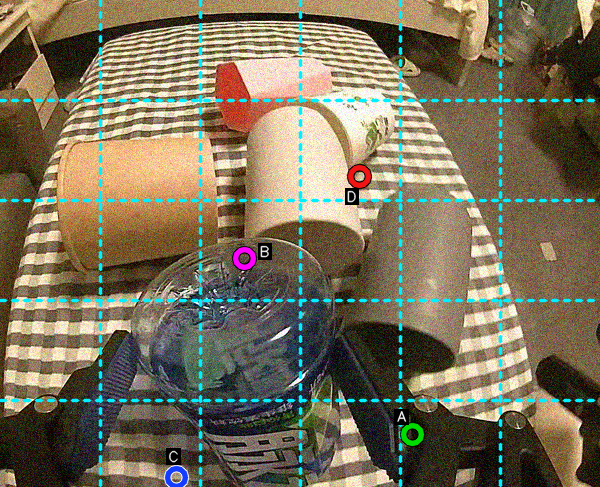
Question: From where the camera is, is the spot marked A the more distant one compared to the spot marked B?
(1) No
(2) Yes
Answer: 1

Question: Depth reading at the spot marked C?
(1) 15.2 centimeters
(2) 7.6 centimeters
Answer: 1

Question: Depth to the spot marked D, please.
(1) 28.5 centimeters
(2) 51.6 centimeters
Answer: 1

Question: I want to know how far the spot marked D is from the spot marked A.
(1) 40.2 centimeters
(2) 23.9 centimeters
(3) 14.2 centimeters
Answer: 2

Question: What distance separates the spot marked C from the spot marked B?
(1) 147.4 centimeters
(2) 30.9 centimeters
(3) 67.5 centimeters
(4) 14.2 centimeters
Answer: 4

